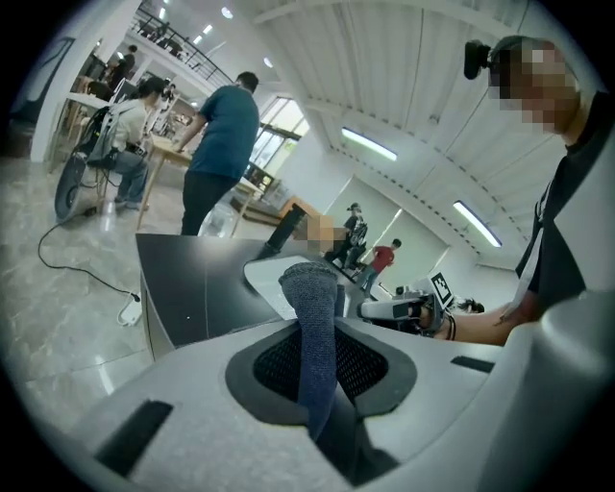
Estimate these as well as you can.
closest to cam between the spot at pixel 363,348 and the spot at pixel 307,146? spot at pixel 363,348
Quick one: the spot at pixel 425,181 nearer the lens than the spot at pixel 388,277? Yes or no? Yes
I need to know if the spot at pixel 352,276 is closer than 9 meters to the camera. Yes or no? Yes
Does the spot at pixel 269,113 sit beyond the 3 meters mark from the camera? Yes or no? Yes
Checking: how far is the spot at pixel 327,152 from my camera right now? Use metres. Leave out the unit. 4.39
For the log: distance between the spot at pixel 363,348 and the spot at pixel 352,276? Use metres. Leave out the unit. 4.17
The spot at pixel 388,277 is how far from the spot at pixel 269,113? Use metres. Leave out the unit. 8.60
